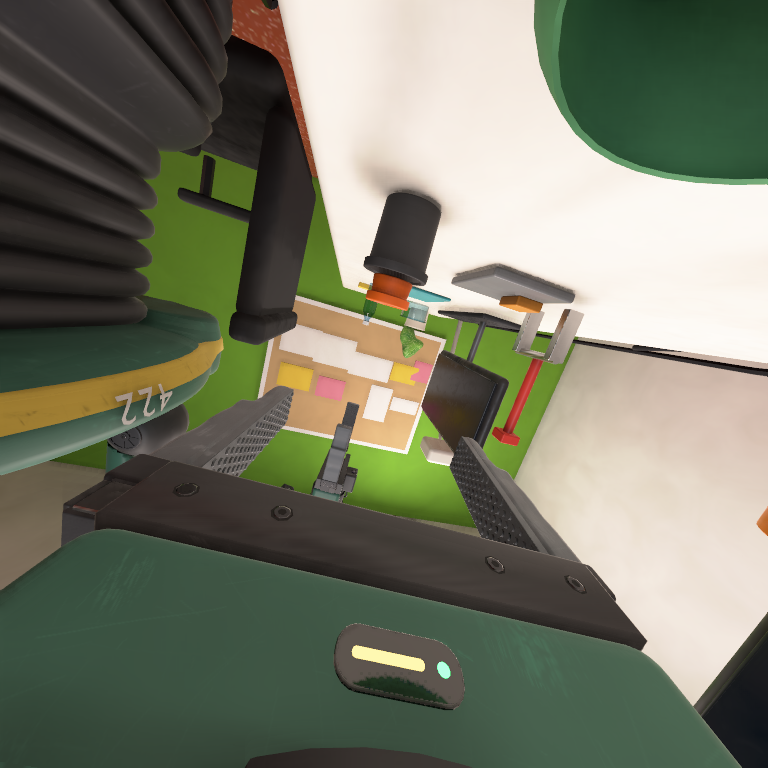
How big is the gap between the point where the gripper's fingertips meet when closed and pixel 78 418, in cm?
21.4

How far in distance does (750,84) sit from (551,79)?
0.204 ft

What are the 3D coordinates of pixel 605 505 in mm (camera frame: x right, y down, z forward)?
(1793, 983, 2280)

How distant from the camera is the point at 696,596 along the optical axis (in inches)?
65.62

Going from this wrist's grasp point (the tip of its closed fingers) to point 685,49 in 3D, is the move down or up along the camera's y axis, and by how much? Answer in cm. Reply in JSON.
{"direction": "up", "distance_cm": 12.0}

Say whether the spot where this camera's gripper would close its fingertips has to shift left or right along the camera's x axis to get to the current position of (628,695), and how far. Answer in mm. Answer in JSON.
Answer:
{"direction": "right", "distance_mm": 46}

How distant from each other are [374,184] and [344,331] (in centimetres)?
236.4

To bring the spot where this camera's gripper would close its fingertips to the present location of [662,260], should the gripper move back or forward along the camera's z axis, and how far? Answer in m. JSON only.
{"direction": "forward", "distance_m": 0.068}

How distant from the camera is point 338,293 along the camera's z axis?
2525 millimetres

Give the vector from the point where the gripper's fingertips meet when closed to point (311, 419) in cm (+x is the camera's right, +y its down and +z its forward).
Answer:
(-71.0, 32.1, 260.0)

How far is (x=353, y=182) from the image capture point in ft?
0.926

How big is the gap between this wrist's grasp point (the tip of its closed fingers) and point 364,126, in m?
0.204

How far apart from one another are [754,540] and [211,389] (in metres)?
3.833

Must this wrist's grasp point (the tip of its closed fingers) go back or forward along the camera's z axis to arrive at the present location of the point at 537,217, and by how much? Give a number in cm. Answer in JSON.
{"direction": "forward", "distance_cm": 5.9}

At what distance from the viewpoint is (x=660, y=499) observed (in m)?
1.944

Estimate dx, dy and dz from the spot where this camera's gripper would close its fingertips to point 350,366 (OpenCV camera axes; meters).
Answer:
(-0.312, -0.196, 2.492)

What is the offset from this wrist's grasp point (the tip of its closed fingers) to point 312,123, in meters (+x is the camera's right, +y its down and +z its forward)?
(-0.047, -0.222, 0.025)

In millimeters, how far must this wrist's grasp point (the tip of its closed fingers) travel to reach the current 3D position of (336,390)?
2579

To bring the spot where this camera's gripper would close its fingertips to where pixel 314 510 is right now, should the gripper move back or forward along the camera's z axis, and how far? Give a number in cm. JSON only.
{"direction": "back", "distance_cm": 11.8}

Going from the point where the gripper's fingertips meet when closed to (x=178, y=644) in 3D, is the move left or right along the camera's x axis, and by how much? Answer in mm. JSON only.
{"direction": "left", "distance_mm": 20}
